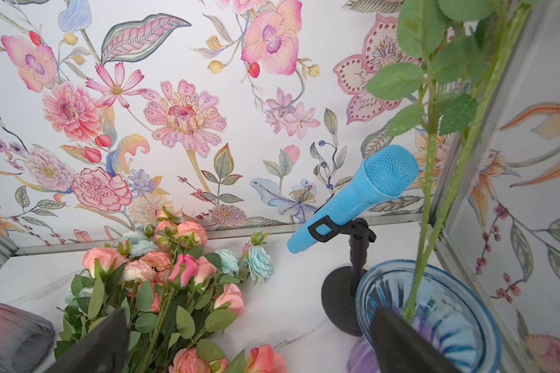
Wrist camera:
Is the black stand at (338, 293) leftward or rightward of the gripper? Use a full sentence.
Relative to the end effector, the black stand at (338, 293) falls on the right.

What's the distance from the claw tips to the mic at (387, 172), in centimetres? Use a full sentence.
Measured from the fingertips, the mic at (387, 172) is 21 cm away.

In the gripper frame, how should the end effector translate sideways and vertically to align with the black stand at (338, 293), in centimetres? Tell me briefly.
Move 16 cm to the right and 27 cm down.

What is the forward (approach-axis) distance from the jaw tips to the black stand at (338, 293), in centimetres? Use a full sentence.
For the fingertips to be even with the black stand at (338, 293), the arm must advance 25 cm.

